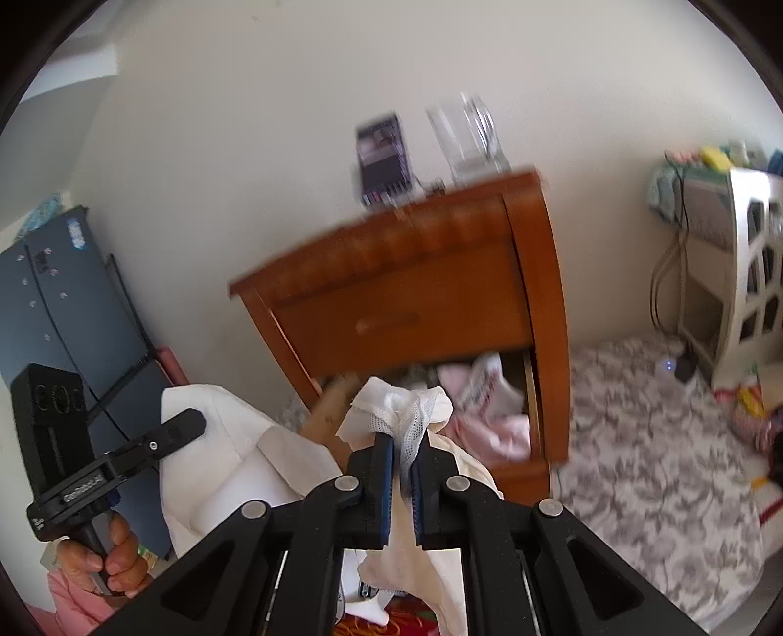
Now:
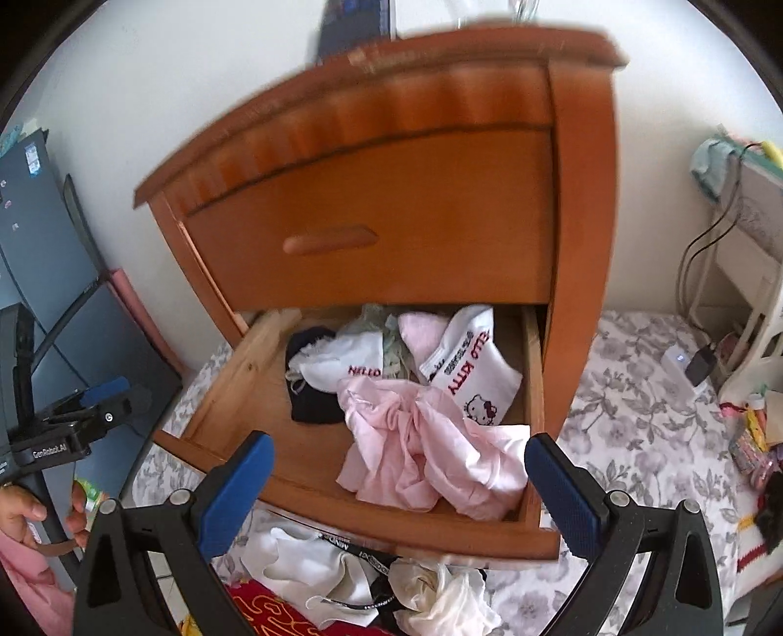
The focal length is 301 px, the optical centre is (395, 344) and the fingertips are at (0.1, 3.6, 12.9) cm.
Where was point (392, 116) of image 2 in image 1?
[421, 243]
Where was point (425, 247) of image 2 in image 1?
[448, 321]
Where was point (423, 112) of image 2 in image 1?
[438, 239]
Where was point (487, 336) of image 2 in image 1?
[498, 373]
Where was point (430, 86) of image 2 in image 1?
[441, 224]
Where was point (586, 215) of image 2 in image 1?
[543, 285]
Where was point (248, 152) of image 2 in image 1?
[331, 267]
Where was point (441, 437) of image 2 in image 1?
[474, 433]
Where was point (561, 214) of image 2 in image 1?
[526, 288]
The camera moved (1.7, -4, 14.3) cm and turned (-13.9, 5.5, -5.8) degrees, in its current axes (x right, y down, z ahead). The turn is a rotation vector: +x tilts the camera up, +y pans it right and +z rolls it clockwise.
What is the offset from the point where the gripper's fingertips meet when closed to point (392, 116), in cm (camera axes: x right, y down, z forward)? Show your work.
In image 1: (421, 243)
Lens distortion: too large to triangulate
Depth: about 15.8 cm
Right of the camera: about -0.2 cm
Down from the camera: about -15.2 cm
From the fingertips = (right, down, depth) - fingertips = (-0.2, -15.2, 15.8) - (0.1, 3.6, 12.9) = (-0.3, -18.8, 2.9) cm
Would closing now pinch that exact spot? no
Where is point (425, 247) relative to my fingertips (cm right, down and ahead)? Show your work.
In image 1: (448, 321)
Lens distortion: small
Corrected for the turn = (448, 321) rotated by (13.9, -5.5, 5.8) degrees = (426, 250)
Parallax in y = 250 - 247 = 3 px, too small to triangulate
Depth: about 23.2 cm
Right of the camera: about 2.4 cm
Down from the camera: about -7.8 cm
From the fingertips = (right, down, depth) - fingertips = (2.4, -7.8, 23.2) - (0.1, 3.6, 12.9) = (2.3, -11.4, 10.3) cm
Would closing now pinch that exact spot? no
